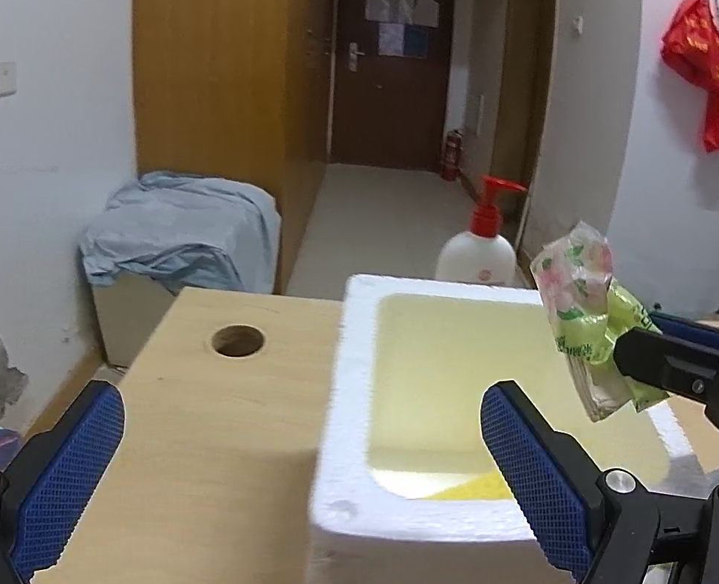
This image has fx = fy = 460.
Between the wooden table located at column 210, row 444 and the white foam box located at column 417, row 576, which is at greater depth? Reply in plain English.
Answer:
From the camera's viewpoint, the farther of the wooden table located at column 210, row 444 and the white foam box located at column 417, row 576 is the wooden table.
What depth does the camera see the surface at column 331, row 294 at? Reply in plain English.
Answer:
The picture puts the surface at column 331, row 294 at a depth of 207.2 cm.
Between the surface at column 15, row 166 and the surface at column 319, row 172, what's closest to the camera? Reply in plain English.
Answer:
Of the two, the surface at column 15, row 166 and the surface at column 319, row 172, the one nearest the camera is the surface at column 15, row 166.
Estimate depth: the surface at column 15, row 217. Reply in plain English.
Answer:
The range from the camera to the surface at column 15, row 217 is 90.2 cm.
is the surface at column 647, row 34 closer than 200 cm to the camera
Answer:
yes
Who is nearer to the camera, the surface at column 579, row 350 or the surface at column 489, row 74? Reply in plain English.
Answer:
Checking the surface at column 579, row 350 against the surface at column 489, row 74, the one with less depth is the surface at column 579, row 350.
